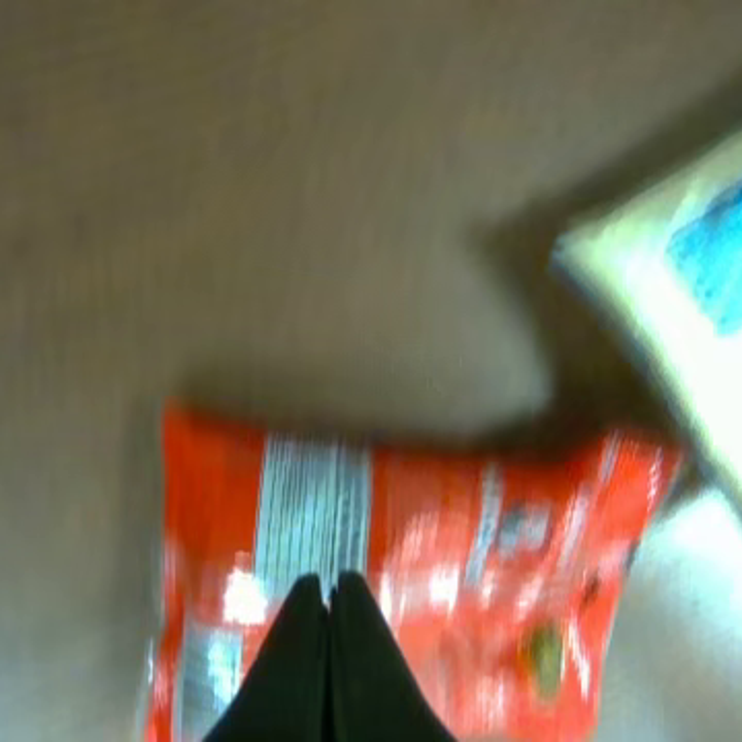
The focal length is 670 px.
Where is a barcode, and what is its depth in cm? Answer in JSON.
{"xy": [314, 514], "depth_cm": 18.9}
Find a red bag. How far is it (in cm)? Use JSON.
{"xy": [487, 543], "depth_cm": 19.2}
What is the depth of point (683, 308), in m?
0.190
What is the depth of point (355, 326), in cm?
21.1
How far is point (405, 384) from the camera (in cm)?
21.7
